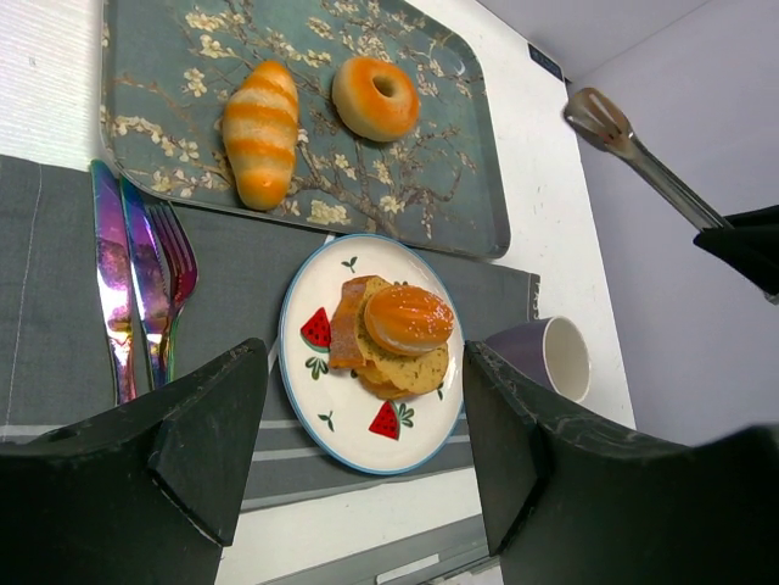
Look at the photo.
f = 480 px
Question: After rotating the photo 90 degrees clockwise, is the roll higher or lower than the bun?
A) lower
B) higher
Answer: B

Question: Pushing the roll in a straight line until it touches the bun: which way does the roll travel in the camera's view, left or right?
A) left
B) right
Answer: B

